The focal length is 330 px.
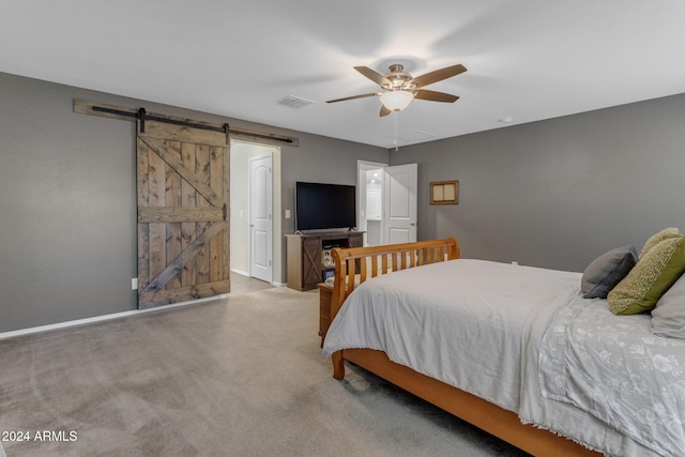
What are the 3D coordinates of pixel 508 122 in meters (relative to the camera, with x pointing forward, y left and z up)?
(4.79, -2.44, 1.55)

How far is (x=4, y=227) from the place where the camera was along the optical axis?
312 cm

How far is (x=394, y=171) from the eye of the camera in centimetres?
655

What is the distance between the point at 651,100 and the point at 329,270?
4641 millimetres

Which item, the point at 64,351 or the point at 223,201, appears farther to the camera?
the point at 223,201

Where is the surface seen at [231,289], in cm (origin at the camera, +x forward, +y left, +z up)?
(508, 172, -95)

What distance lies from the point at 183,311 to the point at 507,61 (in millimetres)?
4309

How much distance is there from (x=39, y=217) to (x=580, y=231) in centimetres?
633

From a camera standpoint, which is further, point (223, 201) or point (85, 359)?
point (223, 201)

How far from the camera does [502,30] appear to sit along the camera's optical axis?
2363mm

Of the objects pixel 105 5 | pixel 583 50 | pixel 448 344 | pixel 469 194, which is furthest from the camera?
pixel 469 194

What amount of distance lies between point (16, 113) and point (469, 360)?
4.45 m

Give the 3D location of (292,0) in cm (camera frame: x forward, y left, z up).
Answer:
(205, 31, 143)

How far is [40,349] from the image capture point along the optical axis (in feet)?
9.47

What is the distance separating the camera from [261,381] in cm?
237

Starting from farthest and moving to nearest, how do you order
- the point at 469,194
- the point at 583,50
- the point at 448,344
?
the point at 469,194 > the point at 583,50 > the point at 448,344

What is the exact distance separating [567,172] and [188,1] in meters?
4.76

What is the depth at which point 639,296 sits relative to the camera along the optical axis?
1518 millimetres

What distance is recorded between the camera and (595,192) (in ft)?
13.9

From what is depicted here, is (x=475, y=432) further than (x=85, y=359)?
No

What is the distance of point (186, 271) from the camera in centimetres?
424

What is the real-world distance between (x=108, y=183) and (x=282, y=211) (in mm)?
2286

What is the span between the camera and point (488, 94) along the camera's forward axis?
3.64 metres
